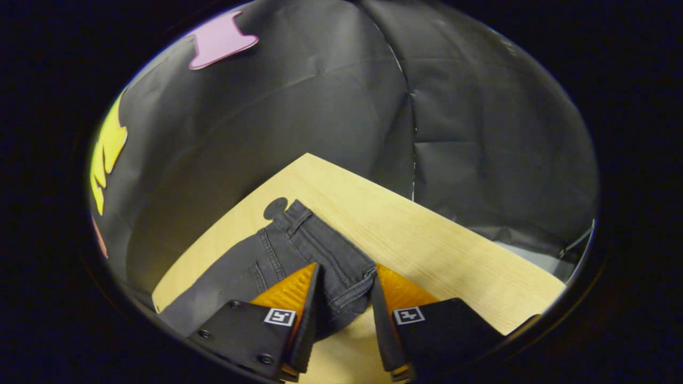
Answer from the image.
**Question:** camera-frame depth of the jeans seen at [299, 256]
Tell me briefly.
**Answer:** About 16.3 cm from the camera.

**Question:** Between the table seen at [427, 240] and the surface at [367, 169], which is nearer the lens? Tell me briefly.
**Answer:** It's the table seen at [427, 240].

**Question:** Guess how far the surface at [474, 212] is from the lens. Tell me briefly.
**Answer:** 59.4 cm from the camera.

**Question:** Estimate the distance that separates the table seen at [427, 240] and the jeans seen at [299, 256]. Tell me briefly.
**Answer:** Roughly 12.8 cm.

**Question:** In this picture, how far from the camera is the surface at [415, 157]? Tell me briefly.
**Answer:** I'd estimate 57.5 cm.

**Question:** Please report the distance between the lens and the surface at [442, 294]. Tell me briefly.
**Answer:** 9.8 cm, roughly.

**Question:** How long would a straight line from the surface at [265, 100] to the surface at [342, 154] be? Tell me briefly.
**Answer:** It's about 24.7 cm.

